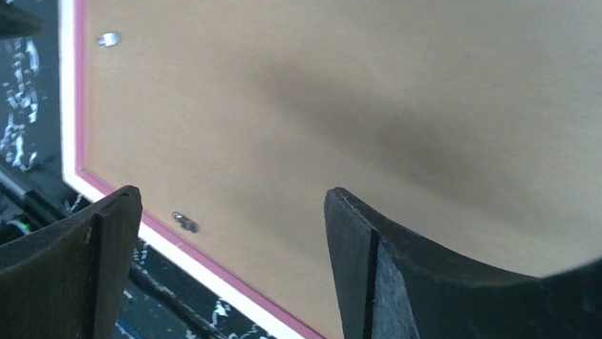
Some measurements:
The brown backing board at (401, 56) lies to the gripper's right.
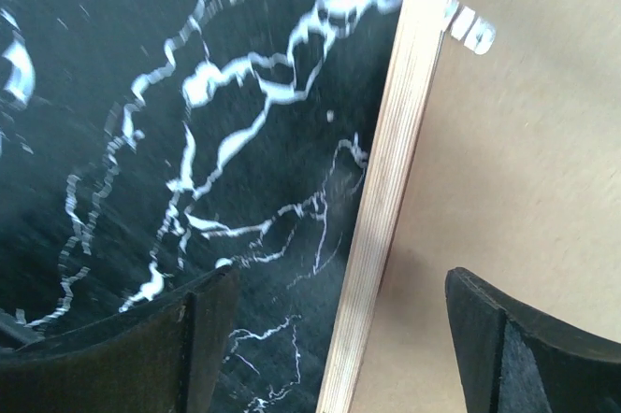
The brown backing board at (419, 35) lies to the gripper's right.
